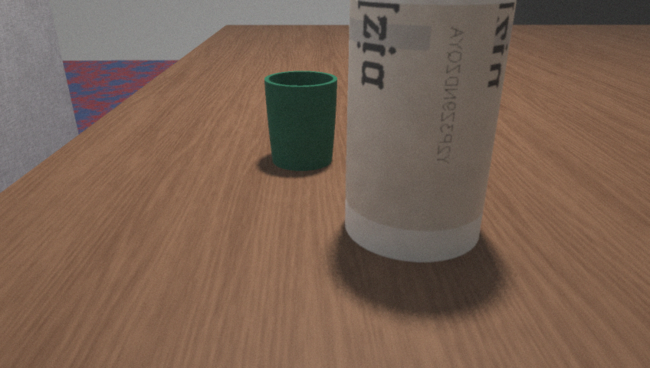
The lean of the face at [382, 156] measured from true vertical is 0°.
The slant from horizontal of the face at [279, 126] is 87°.
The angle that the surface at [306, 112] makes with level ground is 88°.
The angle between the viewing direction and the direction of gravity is 65°.
